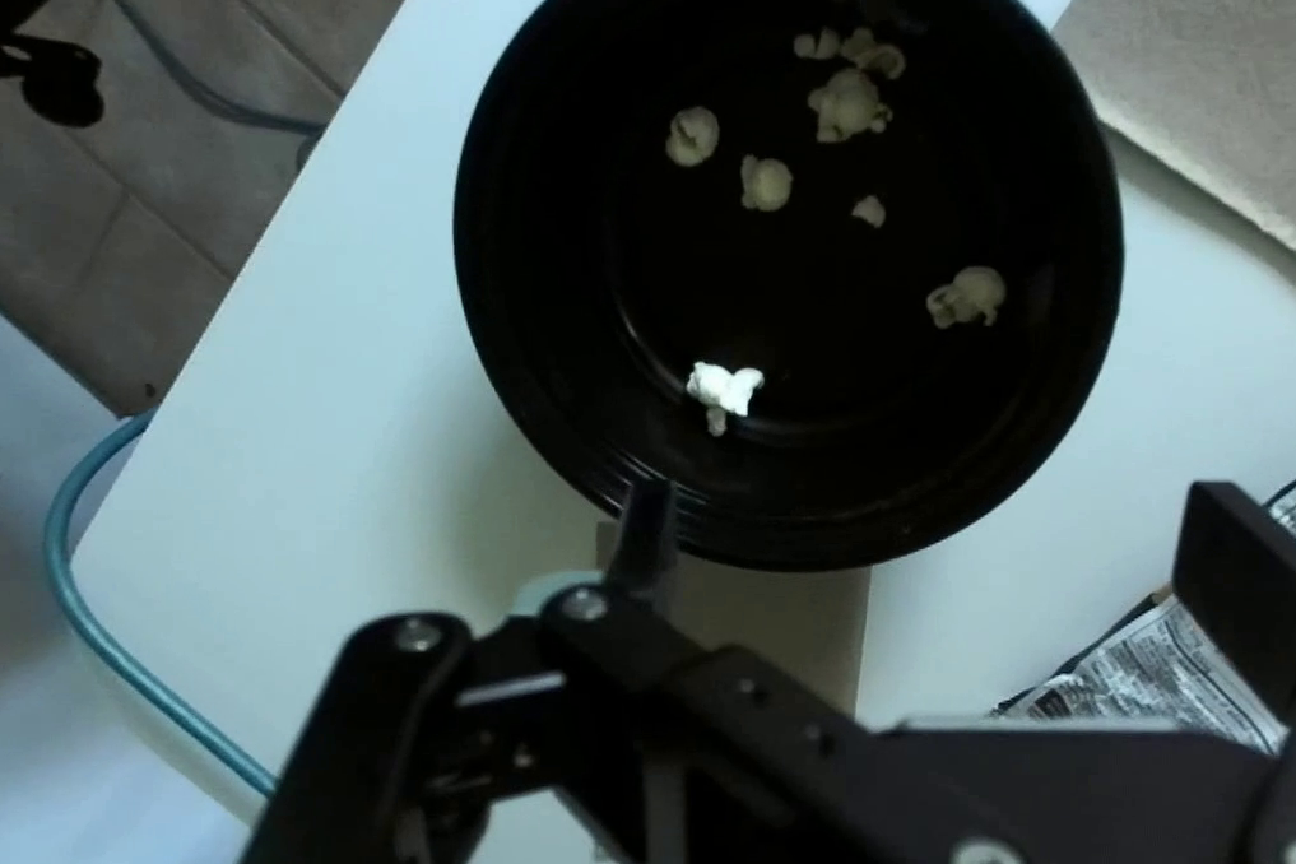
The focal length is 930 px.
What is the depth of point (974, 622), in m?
0.341
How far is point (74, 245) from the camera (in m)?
1.339
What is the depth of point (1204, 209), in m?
0.276
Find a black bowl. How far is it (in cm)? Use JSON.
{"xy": [633, 279], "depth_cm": 31.3}
